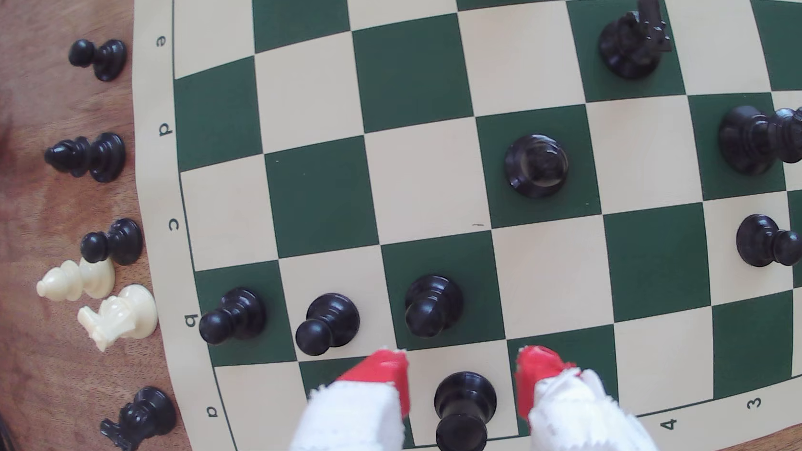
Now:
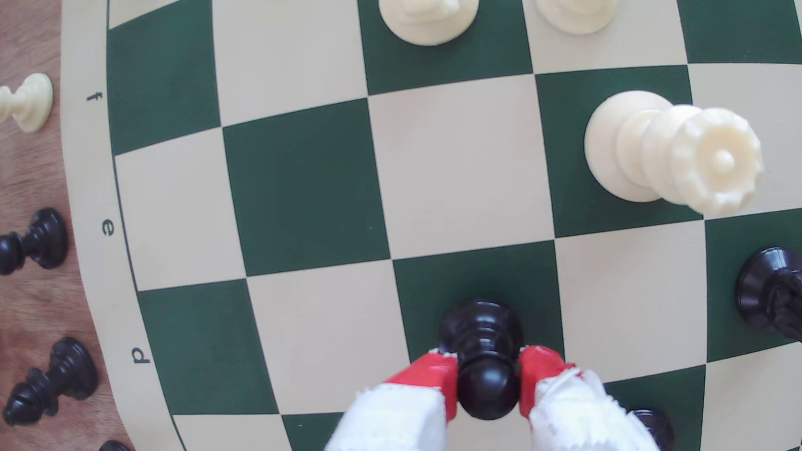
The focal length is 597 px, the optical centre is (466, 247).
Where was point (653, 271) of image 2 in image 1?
[532, 31]
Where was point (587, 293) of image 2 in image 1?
[485, 45]
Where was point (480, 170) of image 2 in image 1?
out of view
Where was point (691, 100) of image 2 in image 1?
out of view
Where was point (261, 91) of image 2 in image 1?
out of view
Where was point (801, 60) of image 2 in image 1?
out of view
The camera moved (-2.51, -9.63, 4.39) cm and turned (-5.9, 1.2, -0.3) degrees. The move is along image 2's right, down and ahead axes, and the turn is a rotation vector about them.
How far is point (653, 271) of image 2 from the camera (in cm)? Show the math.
Same point in image 1: (532, 31)
Lens distortion: too large to triangulate
Depth by eye ≈ 13.3 cm
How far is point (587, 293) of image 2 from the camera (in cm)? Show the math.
Same point in image 1: (485, 45)
Lens distortion: too large to triangulate
Depth by eye ≈ 13.5 cm
